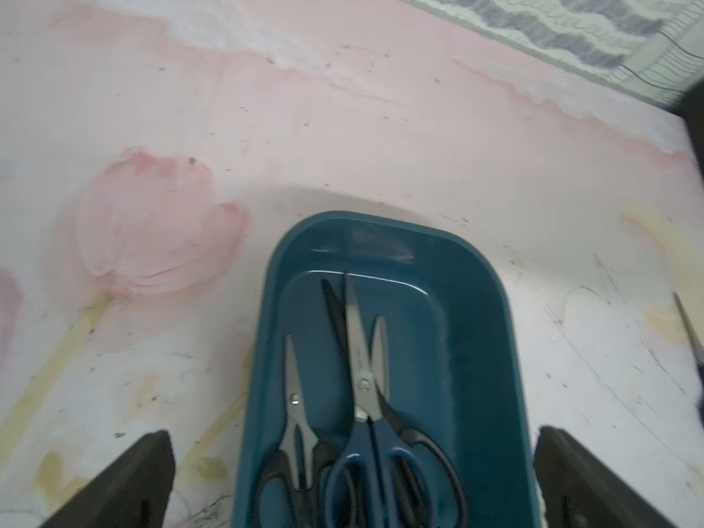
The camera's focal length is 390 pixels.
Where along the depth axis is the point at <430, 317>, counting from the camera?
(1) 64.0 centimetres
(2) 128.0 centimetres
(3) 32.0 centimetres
3
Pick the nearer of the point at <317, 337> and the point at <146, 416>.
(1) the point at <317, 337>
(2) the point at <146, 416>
2
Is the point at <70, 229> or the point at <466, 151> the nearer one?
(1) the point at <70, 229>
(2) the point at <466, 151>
1
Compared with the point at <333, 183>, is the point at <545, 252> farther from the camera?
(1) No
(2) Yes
2
